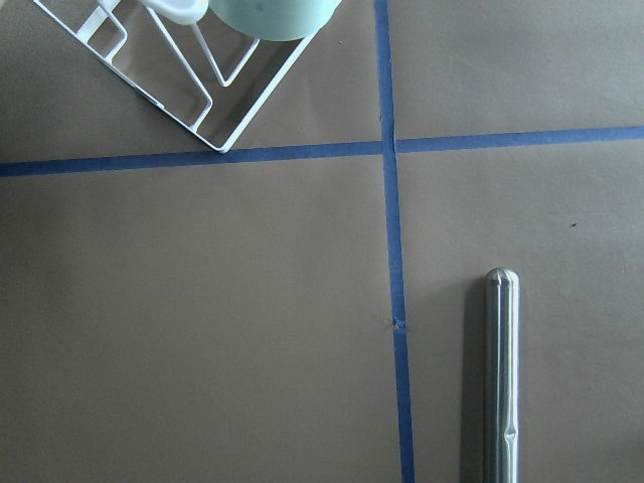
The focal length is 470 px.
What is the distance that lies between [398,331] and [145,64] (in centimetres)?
26.9

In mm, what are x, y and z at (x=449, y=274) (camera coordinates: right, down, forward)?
(95, 22, 350)

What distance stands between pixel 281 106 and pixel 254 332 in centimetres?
16.8

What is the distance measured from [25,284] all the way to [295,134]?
0.741 feet

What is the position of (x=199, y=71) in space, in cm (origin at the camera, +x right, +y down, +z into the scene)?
(-8.9, -12.5, 34.0)

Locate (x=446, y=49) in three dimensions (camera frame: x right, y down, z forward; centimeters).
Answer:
(9.1, -14.4, 34.5)

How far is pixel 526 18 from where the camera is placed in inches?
13.61

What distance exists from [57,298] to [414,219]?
10.56 inches

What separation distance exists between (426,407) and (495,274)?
0.112 m

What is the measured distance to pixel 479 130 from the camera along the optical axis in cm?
34.7

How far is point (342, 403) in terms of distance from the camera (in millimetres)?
349

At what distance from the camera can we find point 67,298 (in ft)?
1.124

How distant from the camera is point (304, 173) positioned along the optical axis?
1.132 feet

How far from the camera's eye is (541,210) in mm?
350

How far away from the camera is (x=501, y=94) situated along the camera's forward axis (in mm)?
347

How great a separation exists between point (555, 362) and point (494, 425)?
68 millimetres

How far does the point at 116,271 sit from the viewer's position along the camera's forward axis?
13.51 inches

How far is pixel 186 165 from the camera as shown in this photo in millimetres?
343
